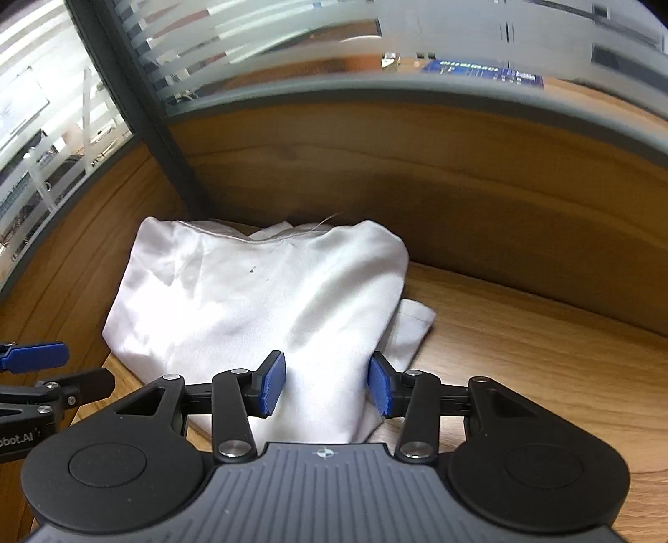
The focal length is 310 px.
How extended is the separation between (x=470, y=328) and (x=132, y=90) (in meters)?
0.339

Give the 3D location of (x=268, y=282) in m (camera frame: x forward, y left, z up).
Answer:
(0.178, 0.038, 0.003)

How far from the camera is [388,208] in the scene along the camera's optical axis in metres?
0.215

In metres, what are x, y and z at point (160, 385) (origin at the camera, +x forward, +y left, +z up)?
(0.081, 0.053, -0.030)

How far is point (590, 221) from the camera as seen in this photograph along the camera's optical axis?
0.136m

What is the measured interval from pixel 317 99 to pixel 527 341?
0.211 metres

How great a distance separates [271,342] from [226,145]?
0.565ft

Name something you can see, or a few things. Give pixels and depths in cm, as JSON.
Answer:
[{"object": "wooden desk", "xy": [522, 355], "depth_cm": 18.1}]

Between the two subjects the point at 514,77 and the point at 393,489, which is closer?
the point at 393,489

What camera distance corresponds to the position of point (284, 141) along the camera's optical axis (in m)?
0.203

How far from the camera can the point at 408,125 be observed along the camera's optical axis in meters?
0.154

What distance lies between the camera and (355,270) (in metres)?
0.160

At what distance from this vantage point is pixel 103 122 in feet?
0.601

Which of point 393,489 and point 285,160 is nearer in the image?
point 393,489

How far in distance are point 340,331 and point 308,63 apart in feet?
0.520

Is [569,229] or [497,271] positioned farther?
[497,271]

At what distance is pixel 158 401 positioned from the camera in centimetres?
7.9

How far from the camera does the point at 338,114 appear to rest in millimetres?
167
